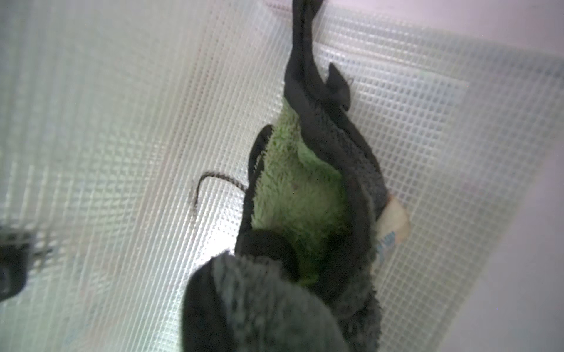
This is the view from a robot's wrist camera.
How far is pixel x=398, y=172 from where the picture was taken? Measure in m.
0.091m
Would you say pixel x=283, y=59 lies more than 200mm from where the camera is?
No
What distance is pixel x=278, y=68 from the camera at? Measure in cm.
10.6cm
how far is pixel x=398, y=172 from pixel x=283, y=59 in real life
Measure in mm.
78mm
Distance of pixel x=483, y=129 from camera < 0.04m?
No
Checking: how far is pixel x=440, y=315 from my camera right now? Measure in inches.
3.4in
